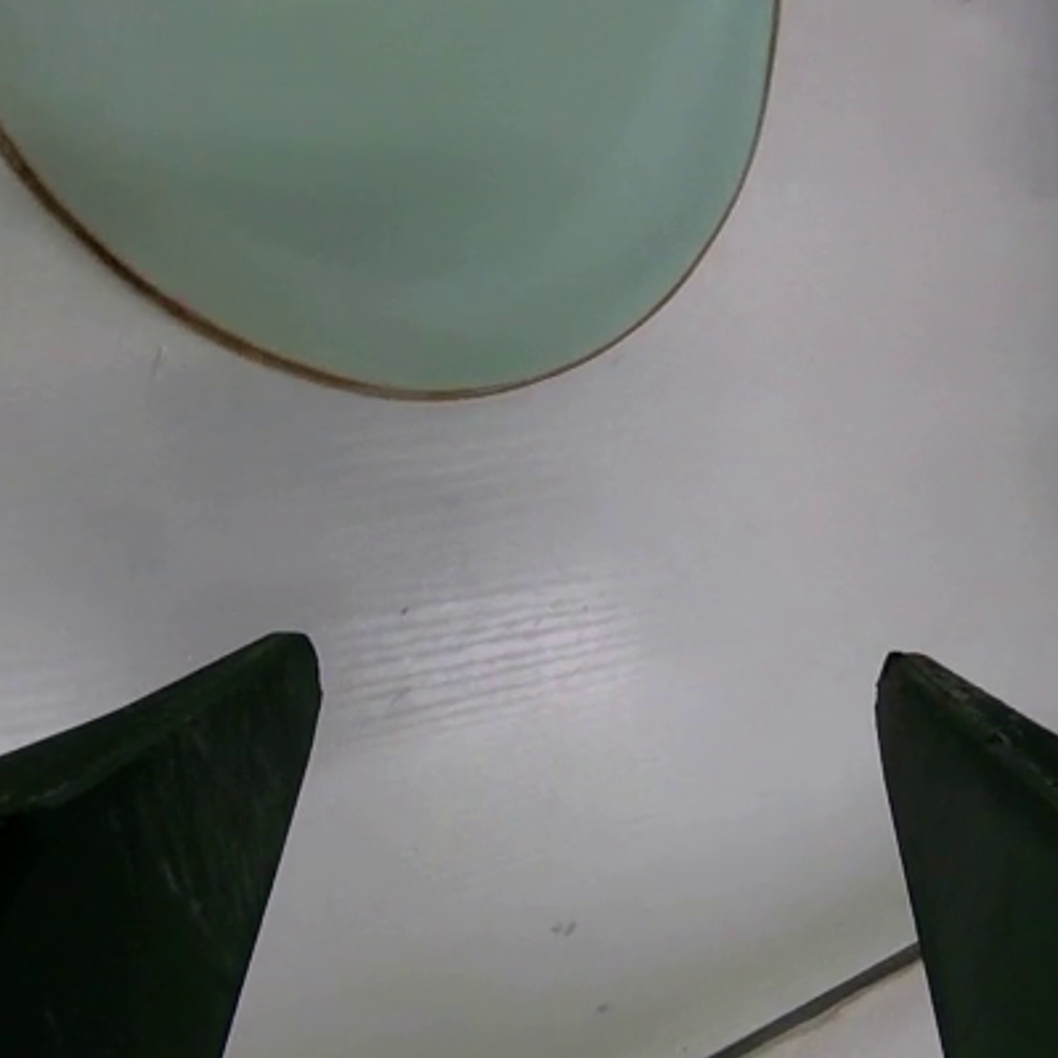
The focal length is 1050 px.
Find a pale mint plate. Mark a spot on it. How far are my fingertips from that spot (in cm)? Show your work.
Where the fingertips would meet: at (591, 664), depth ≈ 14.9 cm
Pale mint plate: at (412, 147), depth ≈ 24.5 cm
Ahead = object depth - fingertip depth = 24.5 - 14.9 = 9.6 cm
Right of the fingertips ≈ -4.6 cm
Down from the fingertips ≈ -11.1 cm
Total distance = sqrt(ahead^2 + right^2 + down^2) = sqrt(9.6^2 + (-4.6)^2 + (-11.1)^2) = 15.4 cm
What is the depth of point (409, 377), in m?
0.24
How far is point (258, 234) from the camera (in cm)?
22.8
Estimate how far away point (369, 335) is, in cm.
23.9
